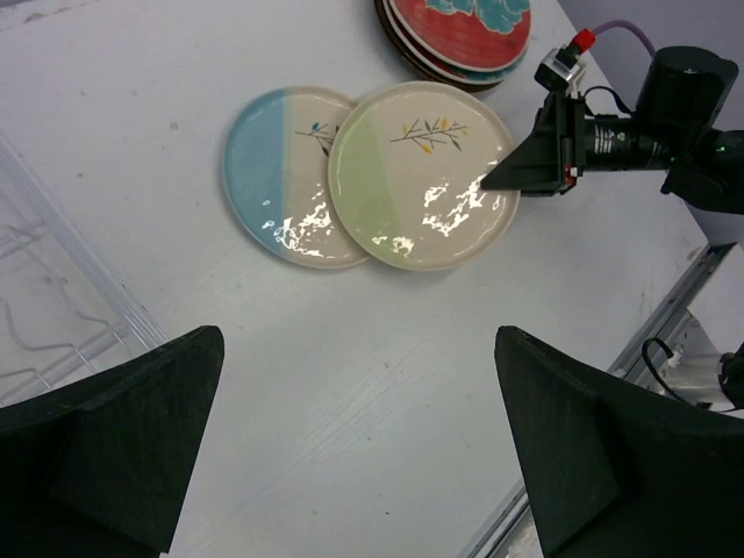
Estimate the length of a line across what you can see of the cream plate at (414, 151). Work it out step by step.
Physical size: about 21.4 cm
Edge pixels: (410, 82), (434, 269)
Apparent size = sqrt((434 - 410)^2 + (269 - 82)^2) = 189 px
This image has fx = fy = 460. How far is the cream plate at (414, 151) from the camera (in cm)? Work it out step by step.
Depth = focal length * physical size / apparent size = 460 * 21.4 / 189 = 52.1 cm
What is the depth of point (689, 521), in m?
0.06
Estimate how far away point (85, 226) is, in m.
0.40
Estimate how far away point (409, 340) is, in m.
0.50
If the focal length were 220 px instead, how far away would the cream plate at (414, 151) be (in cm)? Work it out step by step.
Depth = focal length * physical size / apparent size = 220 * 21.4 / 189 = 24.9 cm
